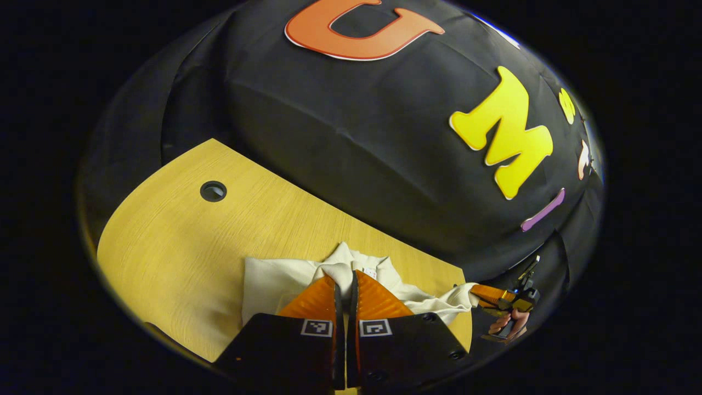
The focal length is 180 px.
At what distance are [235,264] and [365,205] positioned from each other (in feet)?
1.115

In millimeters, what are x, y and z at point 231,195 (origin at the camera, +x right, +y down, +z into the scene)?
(-272, -18, 334)

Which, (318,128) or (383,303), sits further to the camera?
(318,128)

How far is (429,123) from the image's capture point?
0.899 ft

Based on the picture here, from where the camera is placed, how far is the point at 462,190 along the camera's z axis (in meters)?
0.369

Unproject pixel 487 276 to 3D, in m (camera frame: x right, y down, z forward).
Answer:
(0.808, 0.501, 0.707)

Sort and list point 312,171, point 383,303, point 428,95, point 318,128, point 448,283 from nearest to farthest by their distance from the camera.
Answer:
1. point 383,303
2. point 428,95
3. point 318,128
4. point 312,171
5. point 448,283

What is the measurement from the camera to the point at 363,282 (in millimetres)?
115

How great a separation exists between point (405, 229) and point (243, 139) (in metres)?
0.524

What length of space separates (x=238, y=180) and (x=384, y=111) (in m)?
0.369

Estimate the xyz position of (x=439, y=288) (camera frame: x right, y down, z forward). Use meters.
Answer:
(0.339, 0.377, 0.538)

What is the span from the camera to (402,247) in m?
0.560

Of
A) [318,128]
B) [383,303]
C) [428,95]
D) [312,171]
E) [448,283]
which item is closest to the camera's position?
[383,303]

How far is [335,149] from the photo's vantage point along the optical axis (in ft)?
1.114

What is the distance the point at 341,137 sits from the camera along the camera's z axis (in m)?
0.318

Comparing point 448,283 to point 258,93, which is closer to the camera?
point 258,93

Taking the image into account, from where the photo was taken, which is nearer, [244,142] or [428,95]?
[428,95]

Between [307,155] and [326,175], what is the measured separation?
0.068 metres

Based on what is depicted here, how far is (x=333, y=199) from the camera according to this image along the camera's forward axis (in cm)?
45.2

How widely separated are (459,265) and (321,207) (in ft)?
2.204

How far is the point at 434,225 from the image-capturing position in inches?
18.58

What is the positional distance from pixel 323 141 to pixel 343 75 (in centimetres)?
15.3

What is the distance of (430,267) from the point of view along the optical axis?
0.575 metres
